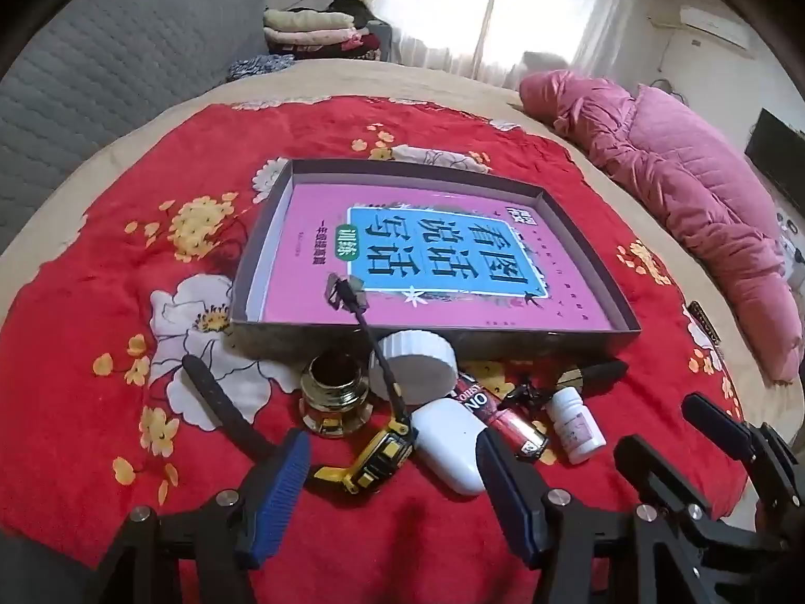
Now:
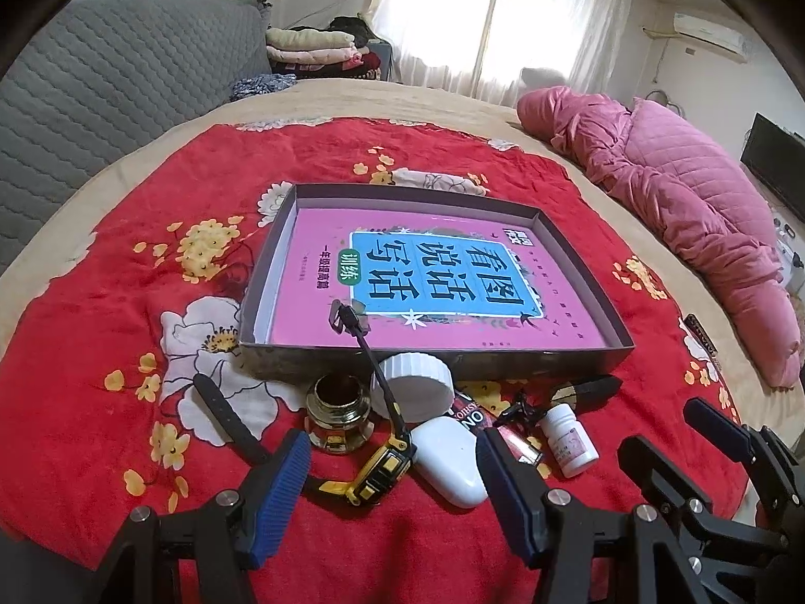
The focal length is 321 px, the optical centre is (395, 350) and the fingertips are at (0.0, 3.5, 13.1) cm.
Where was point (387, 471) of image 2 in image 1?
[387, 457]
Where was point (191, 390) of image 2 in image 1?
[180, 372]
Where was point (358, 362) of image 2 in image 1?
[356, 340]
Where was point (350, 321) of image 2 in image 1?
[348, 297]
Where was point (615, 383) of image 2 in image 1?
[621, 367]
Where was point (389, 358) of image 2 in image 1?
[389, 336]
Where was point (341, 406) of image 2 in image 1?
[338, 387]
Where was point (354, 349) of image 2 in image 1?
[352, 326]
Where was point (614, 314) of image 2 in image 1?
[619, 296]
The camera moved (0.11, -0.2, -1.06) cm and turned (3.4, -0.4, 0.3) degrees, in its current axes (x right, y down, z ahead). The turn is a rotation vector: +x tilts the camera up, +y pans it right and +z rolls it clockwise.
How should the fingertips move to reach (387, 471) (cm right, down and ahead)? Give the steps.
Same point in image 1: (387, 457)
Lens distortion: small
With the camera's turn undone = (387, 457) rotated by (-3.4, 0.4, -0.3) degrees = (390, 479)
Shift in y = 479 − 471 = 8 px, too small to triangulate
Depth ≈ 13.7 cm
Right of the camera ≈ -0.4 cm
Down from the camera ≈ 5.4 cm
Offset = (right, down, depth) − fingertips = (-0.4, 5.4, 13.7) − (0.0, 3.5, 13.1) = (-0.4, 1.9, 0.6) cm
Between the fingers? no
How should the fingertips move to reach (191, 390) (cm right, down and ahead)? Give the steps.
Same point in image 1: (180, 372)
Lens distortion: too large to triangulate
Depth ≈ 16.7 cm
Right of the camera ≈ -12.5 cm
Down from the camera ≈ 2.5 cm
Offset = (right, down, depth) − fingertips = (-12.5, 2.5, 16.7) − (0.0, 3.5, 13.1) = (-12.5, -1.0, 3.6) cm
Between the fingers? no
